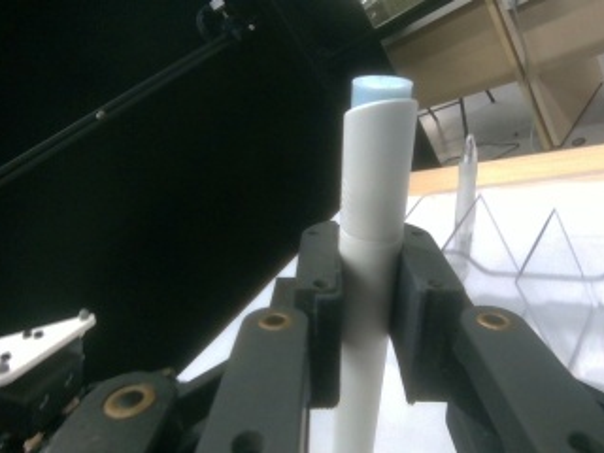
| viewer distance to the surface at (227,278) | 1.37 metres |
| depth to the surface at (486,106) | 2.38 metres |
| the surface at (512,121) distance to camera | 2.02 metres |
| depth reading for the surface at (399,404) | 0.28 metres |
| farther target (the surface at (518,82), the surface at (163,253)) | The surface at (518,82) |
| dist the surface at (163,253) to the surface at (399,404) | 1.10 metres |
| the surface at (227,278) to the surface at (512,121) dist | 1.63 metres |
| camera range to the surface at (435,117) | 2.65 metres |
